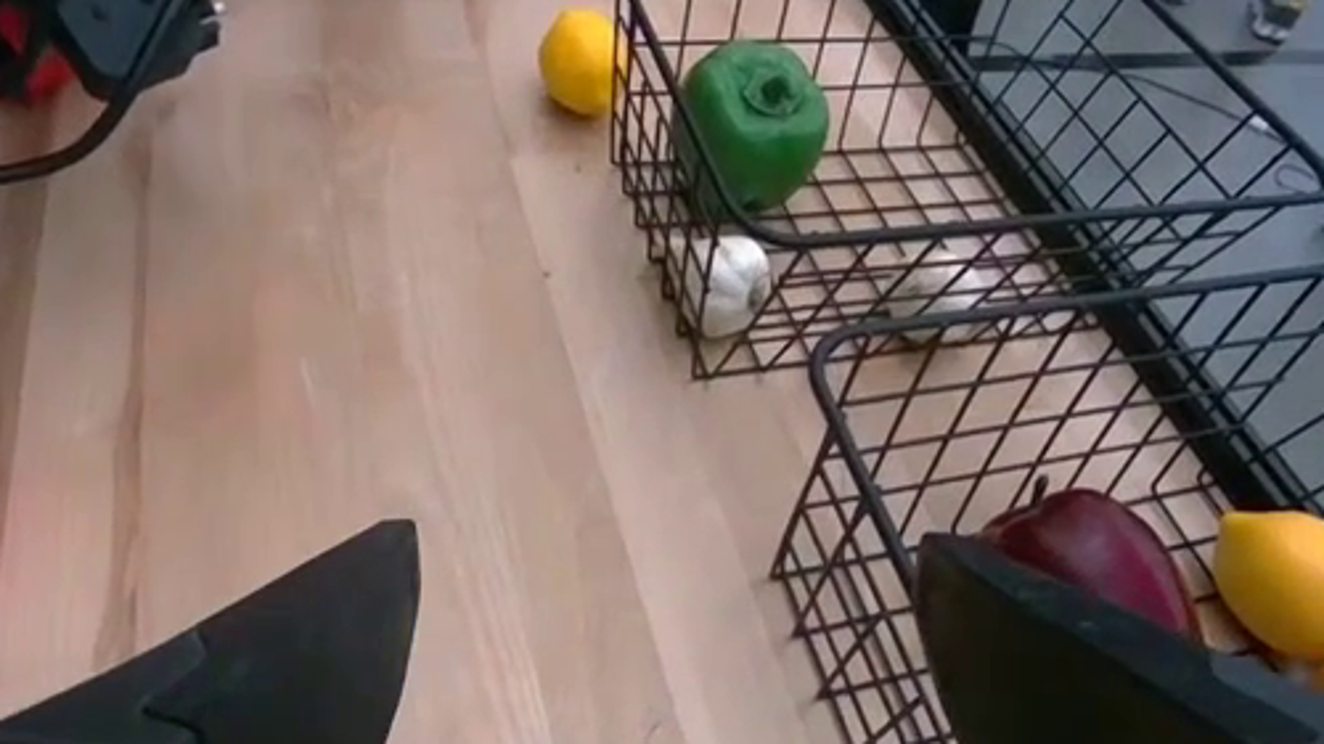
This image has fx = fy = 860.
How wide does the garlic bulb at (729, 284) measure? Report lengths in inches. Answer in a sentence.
The breadth of the garlic bulb at (729, 284) is about 1.7 in.

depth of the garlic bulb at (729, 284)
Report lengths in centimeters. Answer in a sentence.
The range from the camera to the garlic bulb at (729, 284) is 39.8 cm.

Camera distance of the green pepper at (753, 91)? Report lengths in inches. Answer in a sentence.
The z-distance from the camera to the green pepper at (753, 91) is 16.9 in.

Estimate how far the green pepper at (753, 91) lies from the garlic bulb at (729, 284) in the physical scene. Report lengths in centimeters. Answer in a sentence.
The distance of the garlic bulb at (729, 284) from the green pepper at (753, 91) is about 10.7 cm.

